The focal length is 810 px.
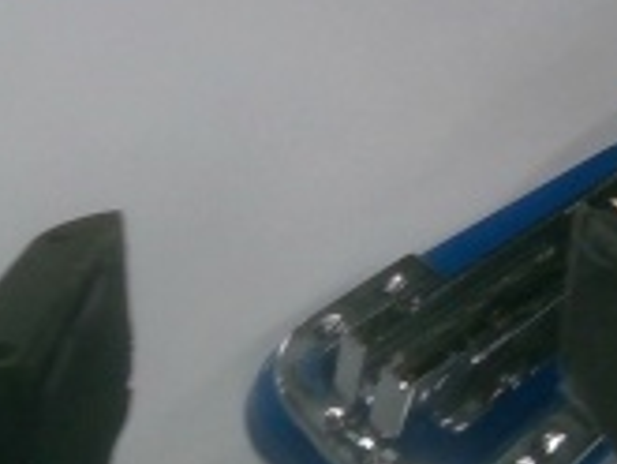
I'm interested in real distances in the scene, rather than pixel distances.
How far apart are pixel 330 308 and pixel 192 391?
33 millimetres

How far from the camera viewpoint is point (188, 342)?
17.5 cm

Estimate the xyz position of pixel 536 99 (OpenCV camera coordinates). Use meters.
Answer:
(0.069, -0.040, 0.248)

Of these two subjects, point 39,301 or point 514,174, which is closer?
point 39,301

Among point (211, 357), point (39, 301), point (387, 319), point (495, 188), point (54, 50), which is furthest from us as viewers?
point (54, 50)

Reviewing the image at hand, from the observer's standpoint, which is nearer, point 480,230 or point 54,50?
point 480,230

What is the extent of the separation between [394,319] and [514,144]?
0.373 feet

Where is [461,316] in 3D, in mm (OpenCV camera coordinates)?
(26, 15, 142)

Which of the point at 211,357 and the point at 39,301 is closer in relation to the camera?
the point at 39,301

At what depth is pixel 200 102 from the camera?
23.3cm

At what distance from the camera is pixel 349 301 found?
16.5 centimetres

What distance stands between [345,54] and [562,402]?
0.140 meters

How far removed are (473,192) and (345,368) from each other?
0.095m

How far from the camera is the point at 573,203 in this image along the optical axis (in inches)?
6.98

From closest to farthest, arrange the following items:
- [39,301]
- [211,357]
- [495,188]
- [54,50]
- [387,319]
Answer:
1. [39,301]
2. [387,319]
3. [211,357]
4. [495,188]
5. [54,50]

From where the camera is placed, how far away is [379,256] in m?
0.197

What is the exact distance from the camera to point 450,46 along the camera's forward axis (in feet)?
0.866

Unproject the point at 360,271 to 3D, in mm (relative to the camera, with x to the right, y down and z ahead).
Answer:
(12, 9, 194)

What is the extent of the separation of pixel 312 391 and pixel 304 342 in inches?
0.45

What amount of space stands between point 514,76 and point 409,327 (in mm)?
143

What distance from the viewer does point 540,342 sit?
15.1 cm

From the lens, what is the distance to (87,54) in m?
0.245

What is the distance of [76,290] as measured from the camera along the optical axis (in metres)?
0.075
